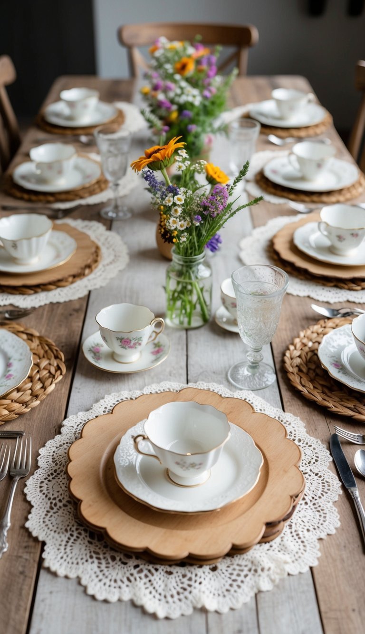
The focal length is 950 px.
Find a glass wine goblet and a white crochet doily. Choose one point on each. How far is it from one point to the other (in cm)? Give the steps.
Glass wine goblet: at (257, 320), depth: about 131.4 cm
White crochet doily: at (177, 580), depth: about 106.6 cm
Offset across the image: about 30.9 cm
Depth offset = 131.4 - 106.6 = 24.8 cm
Straight-line distance = sqrt(offset across the image^2 + depth offset^2) = sqrt(30.9^2 + 24.8^2) = 39.6 cm
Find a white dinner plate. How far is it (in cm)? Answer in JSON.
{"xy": [195, 498], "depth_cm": 112.3}
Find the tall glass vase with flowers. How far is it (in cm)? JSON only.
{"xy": [190, 224], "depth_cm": 138.8}
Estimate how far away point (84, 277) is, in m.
1.65
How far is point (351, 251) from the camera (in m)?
1.66
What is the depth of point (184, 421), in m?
1.17
